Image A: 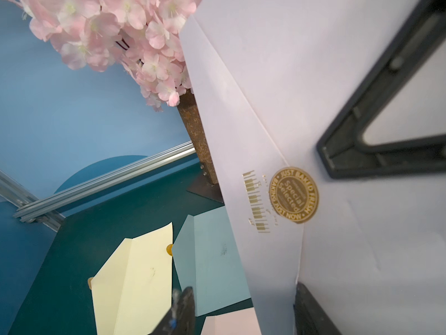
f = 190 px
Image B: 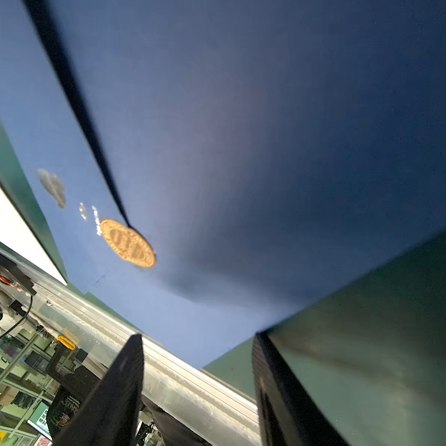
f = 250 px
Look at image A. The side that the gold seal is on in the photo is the right.
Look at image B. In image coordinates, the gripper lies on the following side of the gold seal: right.
